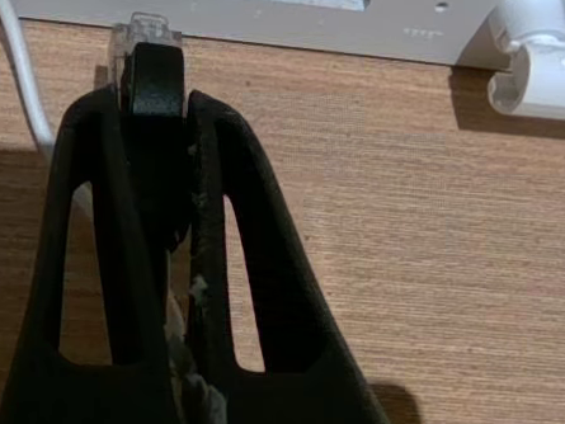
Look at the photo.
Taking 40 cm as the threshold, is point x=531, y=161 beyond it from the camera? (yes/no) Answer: No.
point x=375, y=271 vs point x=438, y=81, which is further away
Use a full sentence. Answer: Between point x=375, y=271 and point x=438, y=81, the more distant from the lens is point x=438, y=81.
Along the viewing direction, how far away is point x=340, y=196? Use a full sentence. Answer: From the viewpoint of this photo, point x=340, y=196 is 17.1 cm away.
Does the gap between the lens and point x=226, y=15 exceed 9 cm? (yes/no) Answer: Yes.
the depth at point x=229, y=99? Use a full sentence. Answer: The distance between the lens and point x=229, y=99 is 17.3 cm.
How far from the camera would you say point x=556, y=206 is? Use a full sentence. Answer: Judging by eye, point x=556, y=206 is 18.6 cm from the camera.
